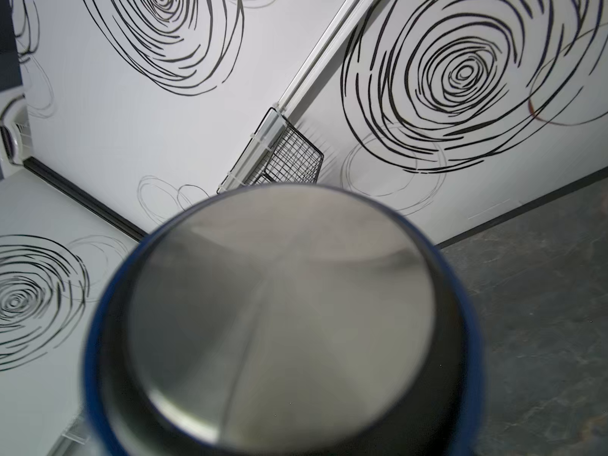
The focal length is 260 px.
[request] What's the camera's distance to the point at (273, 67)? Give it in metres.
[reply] That's 0.430 metres.
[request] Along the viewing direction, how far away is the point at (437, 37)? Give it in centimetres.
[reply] Approximately 36.6 centimetres.
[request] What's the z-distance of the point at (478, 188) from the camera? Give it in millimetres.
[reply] Somewhere near 492 millimetres.
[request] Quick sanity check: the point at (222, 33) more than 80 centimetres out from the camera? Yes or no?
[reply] No.
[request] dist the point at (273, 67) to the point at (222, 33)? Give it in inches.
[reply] Just about 3.8 inches.
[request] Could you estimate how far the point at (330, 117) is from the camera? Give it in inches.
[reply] Maybe 18.4 inches.
